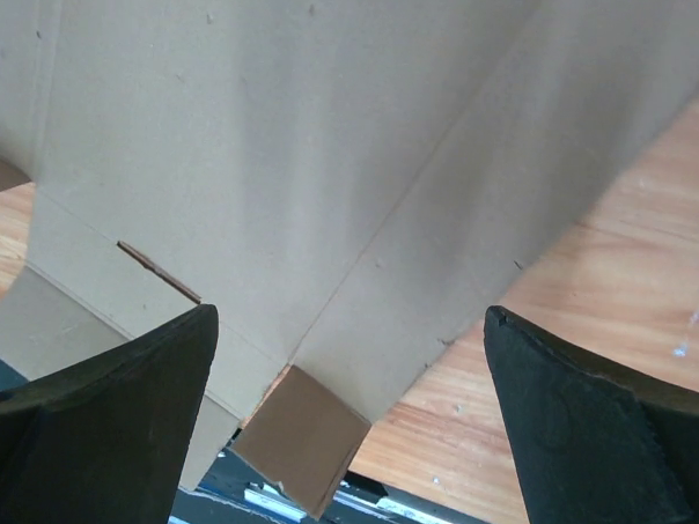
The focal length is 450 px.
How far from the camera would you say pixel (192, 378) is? 12.9 cm
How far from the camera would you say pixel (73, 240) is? 27.0 cm
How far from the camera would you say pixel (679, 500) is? 6.3 cm
